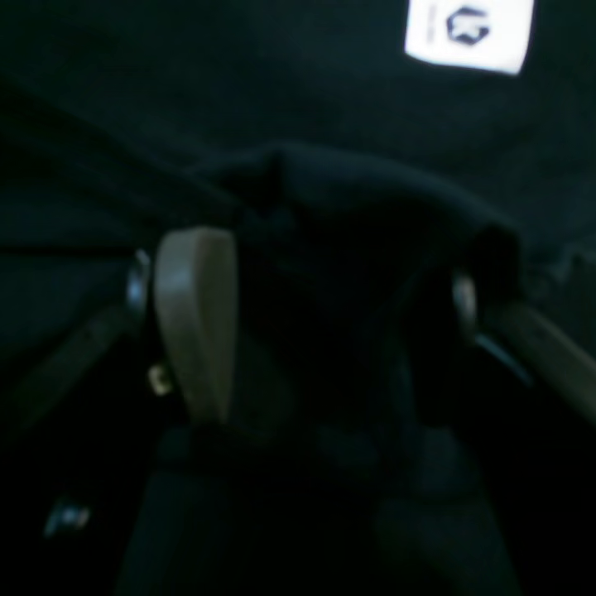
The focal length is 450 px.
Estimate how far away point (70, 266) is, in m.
0.114
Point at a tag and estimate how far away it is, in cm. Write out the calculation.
Location: (468, 34)
Edge pixels: (407, 23), (529, 38)
Size in pixels = √((529 - 407)² + (38 - 23)²) = 123 px
True size ≈ 3.4 cm
Distance = focal length · true size / size in pixels = 450 · 3.4 / 123 = 12.4 cm
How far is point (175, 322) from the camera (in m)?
0.080
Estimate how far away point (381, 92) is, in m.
0.120
